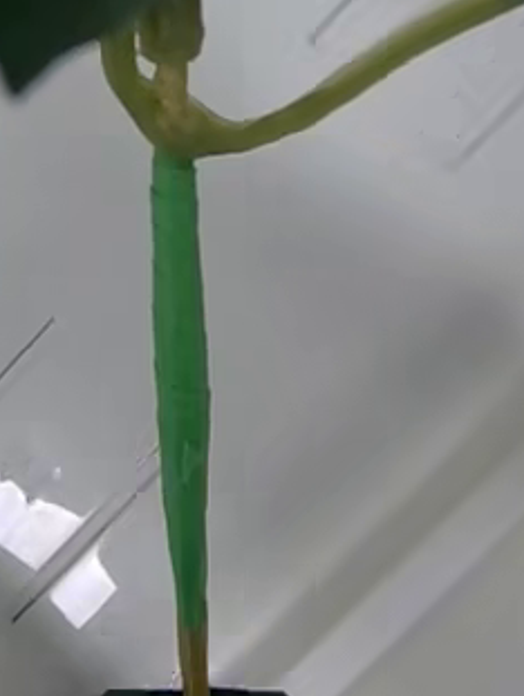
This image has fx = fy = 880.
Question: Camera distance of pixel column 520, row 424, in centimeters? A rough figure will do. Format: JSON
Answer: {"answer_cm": 24}

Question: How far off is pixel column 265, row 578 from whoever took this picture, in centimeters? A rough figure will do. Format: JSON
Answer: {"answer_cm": 25}

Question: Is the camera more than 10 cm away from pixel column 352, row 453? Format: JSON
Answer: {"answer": true}

